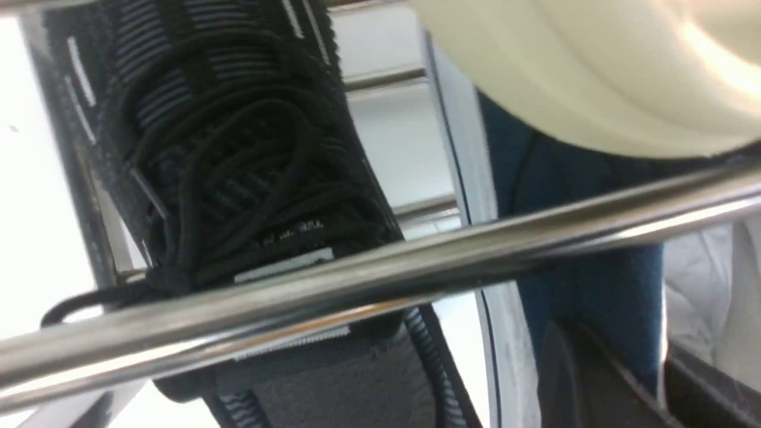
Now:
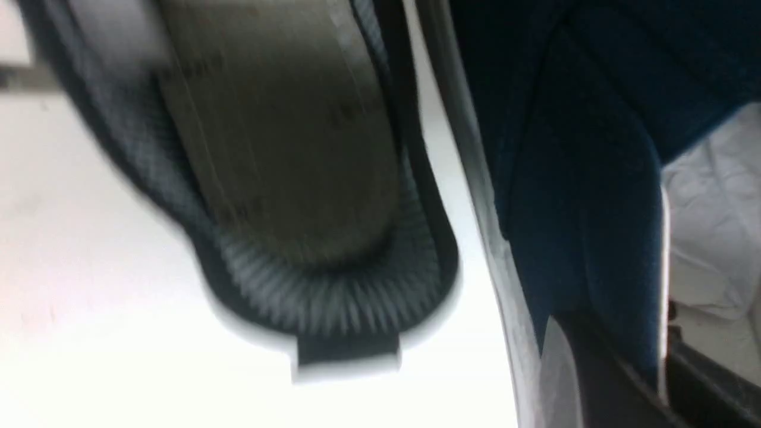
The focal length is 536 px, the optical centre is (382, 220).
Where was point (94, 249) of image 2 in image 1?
[78, 278]
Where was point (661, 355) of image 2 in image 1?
on the gripper
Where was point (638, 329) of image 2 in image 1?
on the gripper
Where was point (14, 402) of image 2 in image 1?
out of view
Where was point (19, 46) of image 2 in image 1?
[28, 98]
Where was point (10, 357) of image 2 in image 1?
out of view
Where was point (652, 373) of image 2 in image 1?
on the gripper
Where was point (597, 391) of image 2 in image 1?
on the gripper
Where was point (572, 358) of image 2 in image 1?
on the gripper
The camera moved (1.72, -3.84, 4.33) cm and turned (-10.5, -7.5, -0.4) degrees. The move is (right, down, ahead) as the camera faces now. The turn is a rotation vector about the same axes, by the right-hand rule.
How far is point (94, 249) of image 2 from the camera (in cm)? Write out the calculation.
In image 1: (78, 278)
Lens distortion: small
Corrected for the turn = (78, 278) rotated by (10.5, 7.5, 0.4) degrees = (165, 177)
Parallax in y = 177 - 249 = -72 px
Pixels from centre = 177 - 220 = -43 px
Depth = (focal length × move down - pixels from centre × move ahead) / parallax = (536 × (-3.84) - (-43) × 4.33) / (-72) = (-2058.24 - (-186.19)) / (-72) = -1872.05 / (-72) = 26.0 cm
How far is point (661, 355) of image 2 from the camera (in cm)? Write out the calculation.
In image 1: it moves with the camera, so can't triangulate
Depth ≈ 9.8 cm
